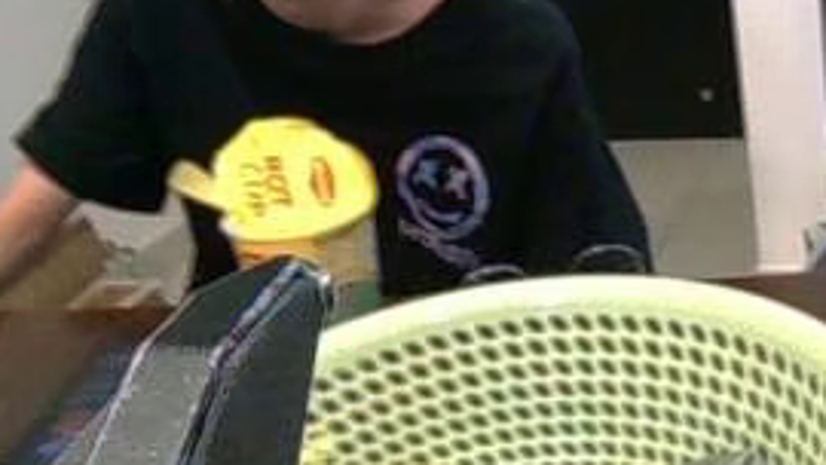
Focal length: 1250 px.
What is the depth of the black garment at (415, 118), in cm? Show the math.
Real span: about 46.0 cm
Endpoints: (90, 15), (626, 185)
Span in the image = sqrt((626 - 90)^2 + (185 - 15)^2) = 562 px
Depth = focal length * real span / span in the image = 1250 * 46.0 / 562 = 102.3 cm
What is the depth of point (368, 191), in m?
0.752
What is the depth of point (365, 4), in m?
0.973
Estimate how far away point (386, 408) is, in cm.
58.0
